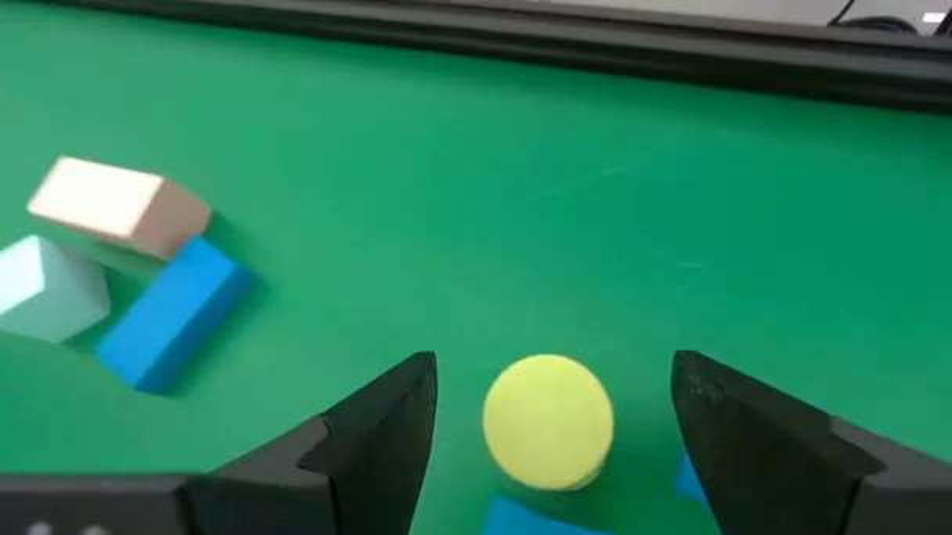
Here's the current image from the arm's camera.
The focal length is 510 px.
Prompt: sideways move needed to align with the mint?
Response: Left: 191 mm

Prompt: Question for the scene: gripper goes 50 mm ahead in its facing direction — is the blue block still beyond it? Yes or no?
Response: Yes

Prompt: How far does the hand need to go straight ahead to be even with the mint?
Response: 88 mm

